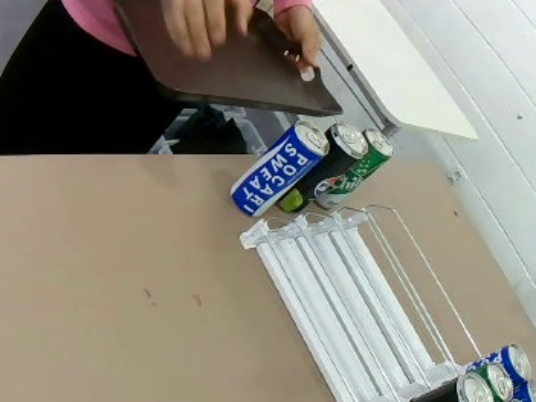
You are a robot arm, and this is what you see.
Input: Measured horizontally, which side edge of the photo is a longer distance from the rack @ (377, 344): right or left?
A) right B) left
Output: B
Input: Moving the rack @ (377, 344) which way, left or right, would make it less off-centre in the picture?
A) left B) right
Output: A
